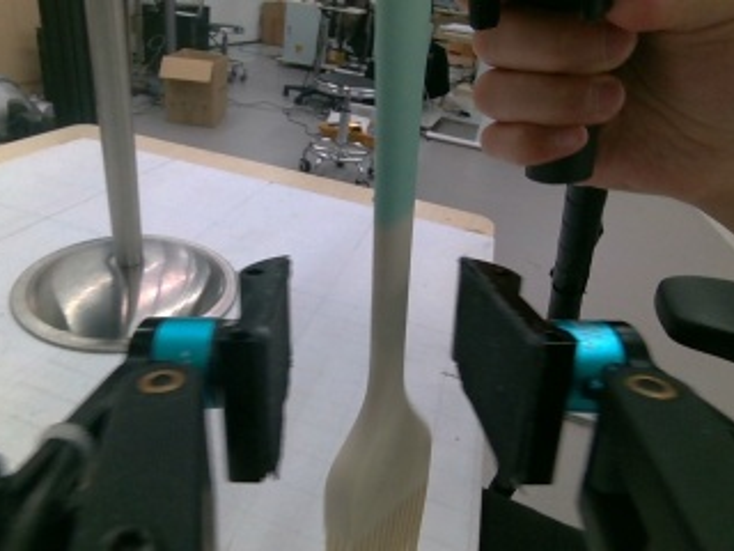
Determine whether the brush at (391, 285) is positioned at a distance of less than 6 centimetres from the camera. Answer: No.
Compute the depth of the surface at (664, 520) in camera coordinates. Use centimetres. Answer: 5.7 centimetres.
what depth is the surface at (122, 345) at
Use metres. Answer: 0.280 metres.
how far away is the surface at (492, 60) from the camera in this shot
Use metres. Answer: 0.175 metres.
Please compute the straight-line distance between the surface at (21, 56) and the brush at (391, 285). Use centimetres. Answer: 334.5 centimetres.
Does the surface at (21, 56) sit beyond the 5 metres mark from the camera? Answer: No.
